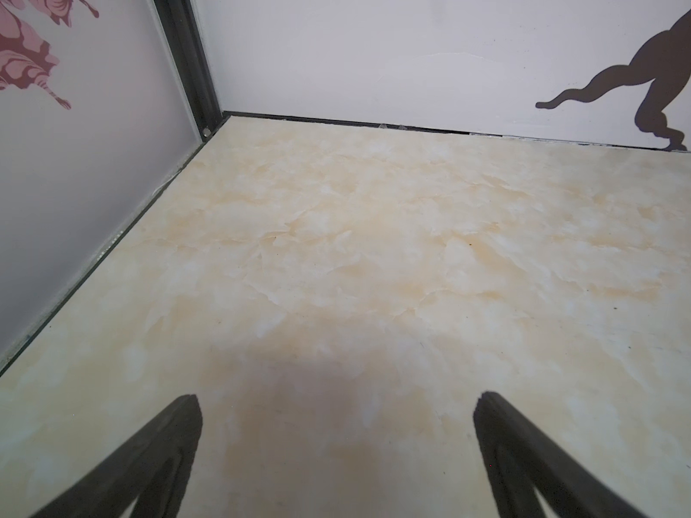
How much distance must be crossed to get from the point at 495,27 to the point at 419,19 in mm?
87

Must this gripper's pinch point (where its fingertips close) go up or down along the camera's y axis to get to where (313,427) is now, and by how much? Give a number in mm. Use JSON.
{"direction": "down", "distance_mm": 41}

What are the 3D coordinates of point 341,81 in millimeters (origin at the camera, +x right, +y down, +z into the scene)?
(-6, -229, 388)

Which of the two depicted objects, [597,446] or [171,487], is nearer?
[171,487]

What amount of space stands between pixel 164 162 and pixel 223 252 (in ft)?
0.689

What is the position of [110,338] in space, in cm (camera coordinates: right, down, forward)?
(-16.0, 5.0, 19.2)

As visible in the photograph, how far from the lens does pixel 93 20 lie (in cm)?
25.8

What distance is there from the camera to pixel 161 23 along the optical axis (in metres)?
0.330

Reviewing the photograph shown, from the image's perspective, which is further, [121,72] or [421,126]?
[421,126]

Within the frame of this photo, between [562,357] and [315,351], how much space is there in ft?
0.523

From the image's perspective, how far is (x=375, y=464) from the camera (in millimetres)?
155

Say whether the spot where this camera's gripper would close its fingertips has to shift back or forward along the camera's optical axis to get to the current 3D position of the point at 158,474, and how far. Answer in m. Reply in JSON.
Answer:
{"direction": "back", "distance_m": 0.017}

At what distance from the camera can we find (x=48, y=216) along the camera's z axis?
0.800 feet

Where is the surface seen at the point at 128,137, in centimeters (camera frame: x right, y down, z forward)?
(-24.6, -12.9, 31.1)

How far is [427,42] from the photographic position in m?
0.347

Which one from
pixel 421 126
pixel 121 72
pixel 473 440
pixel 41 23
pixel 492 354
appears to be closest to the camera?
pixel 473 440

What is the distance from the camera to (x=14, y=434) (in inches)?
6.18

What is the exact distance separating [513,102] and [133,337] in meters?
0.477

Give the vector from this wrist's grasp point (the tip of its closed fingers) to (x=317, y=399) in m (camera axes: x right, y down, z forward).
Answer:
(-0.012, 0.030, 0.078)

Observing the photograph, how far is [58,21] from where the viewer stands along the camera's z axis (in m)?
0.231

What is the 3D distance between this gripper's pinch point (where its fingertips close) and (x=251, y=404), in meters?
0.096

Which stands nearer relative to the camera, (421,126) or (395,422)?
(395,422)

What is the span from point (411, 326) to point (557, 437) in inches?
3.67

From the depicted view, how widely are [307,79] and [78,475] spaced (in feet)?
1.394

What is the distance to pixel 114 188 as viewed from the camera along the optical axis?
300mm

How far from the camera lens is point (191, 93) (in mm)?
389

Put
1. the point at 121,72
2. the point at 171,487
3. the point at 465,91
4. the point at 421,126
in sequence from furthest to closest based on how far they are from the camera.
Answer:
the point at 421,126 → the point at 465,91 → the point at 121,72 → the point at 171,487
